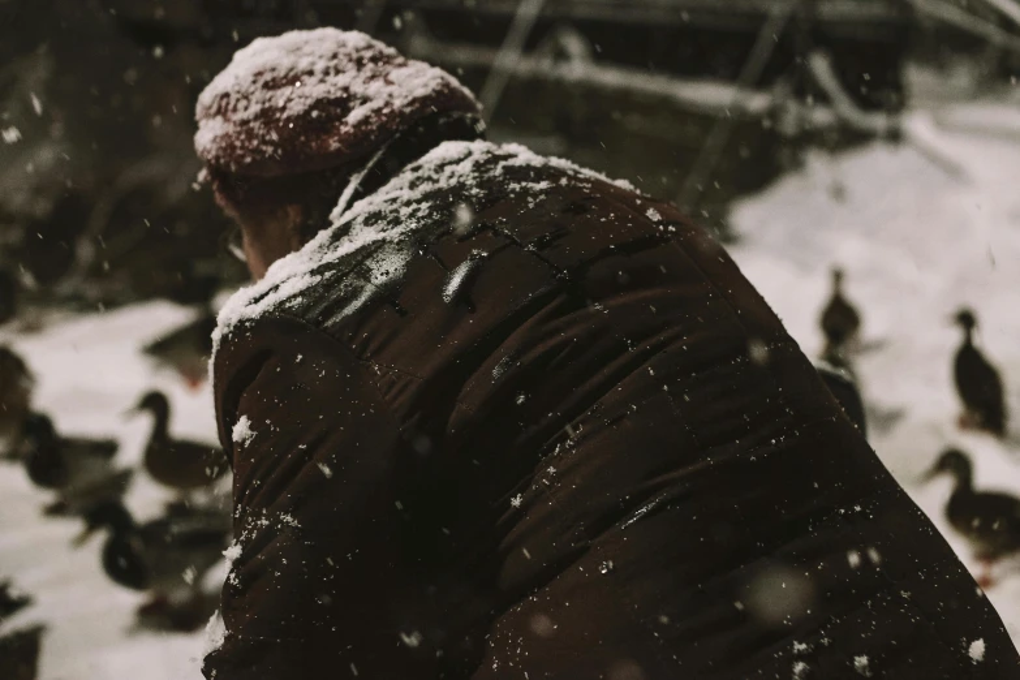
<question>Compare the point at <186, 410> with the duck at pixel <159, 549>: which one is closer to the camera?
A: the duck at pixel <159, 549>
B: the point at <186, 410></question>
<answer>A</answer>
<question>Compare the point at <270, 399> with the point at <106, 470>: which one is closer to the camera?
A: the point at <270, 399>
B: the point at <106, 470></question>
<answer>A</answer>
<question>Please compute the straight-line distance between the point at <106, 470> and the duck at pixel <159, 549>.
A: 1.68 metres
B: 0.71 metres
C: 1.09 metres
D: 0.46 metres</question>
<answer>B</answer>
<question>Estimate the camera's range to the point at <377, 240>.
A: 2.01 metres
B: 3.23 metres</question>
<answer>A</answer>
